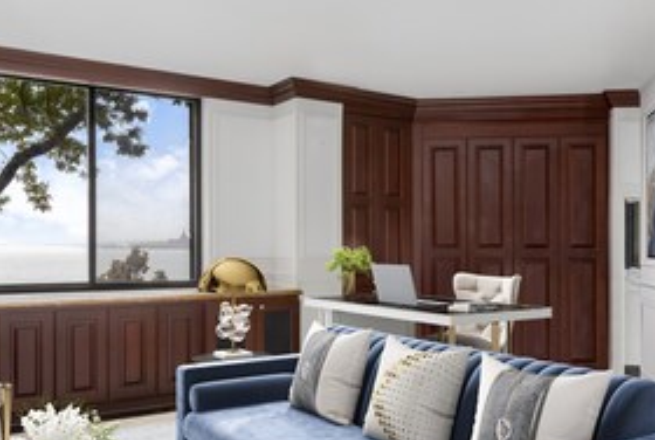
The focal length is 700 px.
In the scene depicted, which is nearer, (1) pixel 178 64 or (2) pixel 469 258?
(1) pixel 178 64

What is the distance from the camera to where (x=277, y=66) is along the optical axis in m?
5.93

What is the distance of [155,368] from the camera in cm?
559

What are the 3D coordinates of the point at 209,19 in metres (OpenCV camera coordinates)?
(-0.77, -1.31, 4.75)

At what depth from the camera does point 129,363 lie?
548 centimetres

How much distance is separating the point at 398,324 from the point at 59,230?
2.89 meters

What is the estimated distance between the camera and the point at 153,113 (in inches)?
245

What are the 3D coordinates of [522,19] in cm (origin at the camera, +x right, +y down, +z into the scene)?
(132, -133, 473)

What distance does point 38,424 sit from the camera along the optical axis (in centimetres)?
267

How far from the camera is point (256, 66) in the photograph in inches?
233

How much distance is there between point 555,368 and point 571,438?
15.5 inches

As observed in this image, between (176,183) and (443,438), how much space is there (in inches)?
163

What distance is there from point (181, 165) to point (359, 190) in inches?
65.7

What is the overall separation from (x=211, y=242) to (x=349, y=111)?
1799mm

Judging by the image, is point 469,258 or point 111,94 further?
point 469,258

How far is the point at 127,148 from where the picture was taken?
20.1ft

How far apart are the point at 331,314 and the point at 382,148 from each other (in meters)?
2.15

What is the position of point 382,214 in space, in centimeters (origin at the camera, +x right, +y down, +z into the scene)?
(56, -5, 699)

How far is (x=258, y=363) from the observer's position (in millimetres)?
4067

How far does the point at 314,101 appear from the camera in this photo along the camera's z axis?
6.42 metres
